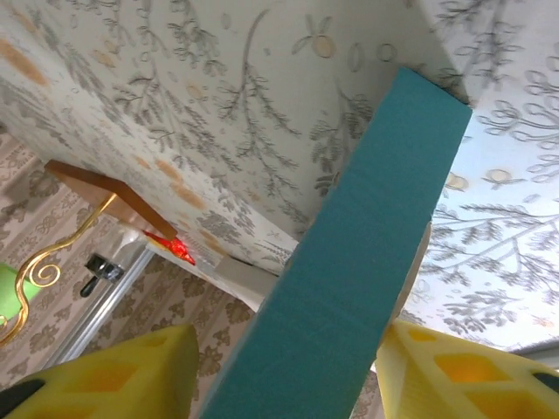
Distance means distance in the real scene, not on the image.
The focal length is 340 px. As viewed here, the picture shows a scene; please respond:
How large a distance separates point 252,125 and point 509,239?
137 millimetres

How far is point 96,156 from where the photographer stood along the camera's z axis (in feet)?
1.293

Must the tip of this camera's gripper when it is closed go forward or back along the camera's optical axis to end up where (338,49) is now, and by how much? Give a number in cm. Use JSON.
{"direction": "forward", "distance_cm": 2.5}

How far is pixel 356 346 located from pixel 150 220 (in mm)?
437

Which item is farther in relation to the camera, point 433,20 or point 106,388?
point 433,20

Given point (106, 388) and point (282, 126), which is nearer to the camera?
point (106, 388)

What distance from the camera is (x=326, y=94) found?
0.138m

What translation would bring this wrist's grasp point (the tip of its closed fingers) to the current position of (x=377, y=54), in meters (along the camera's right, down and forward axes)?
(0.031, -0.087, 0.019)

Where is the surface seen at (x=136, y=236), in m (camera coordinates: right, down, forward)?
(-0.251, 0.048, 0.586)

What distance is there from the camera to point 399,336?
79mm

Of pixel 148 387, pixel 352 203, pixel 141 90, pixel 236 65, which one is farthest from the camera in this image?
pixel 141 90

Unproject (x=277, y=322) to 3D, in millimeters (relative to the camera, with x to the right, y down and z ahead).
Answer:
(-1, 25, 76)

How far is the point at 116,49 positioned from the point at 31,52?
0.363 feet

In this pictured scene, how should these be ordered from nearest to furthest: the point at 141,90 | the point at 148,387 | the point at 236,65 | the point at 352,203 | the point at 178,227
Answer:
the point at 148,387, the point at 352,203, the point at 236,65, the point at 141,90, the point at 178,227

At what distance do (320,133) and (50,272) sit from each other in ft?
2.457

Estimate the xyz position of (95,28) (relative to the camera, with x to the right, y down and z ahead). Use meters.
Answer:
(-0.100, -0.097, 0.181)

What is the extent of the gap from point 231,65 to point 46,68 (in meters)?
0.192

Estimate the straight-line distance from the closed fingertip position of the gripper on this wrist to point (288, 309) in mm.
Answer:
20

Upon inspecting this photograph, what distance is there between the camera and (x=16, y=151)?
22.40 inches

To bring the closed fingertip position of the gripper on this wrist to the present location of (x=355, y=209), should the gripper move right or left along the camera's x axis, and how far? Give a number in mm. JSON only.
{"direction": "right", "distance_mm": 18}

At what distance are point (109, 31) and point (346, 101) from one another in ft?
0.435

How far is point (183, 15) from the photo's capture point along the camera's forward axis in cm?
14.1

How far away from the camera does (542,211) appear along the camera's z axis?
0.433 ft

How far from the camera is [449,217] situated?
164mm

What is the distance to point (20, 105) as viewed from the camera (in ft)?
1.222

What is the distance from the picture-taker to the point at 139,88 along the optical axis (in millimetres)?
211
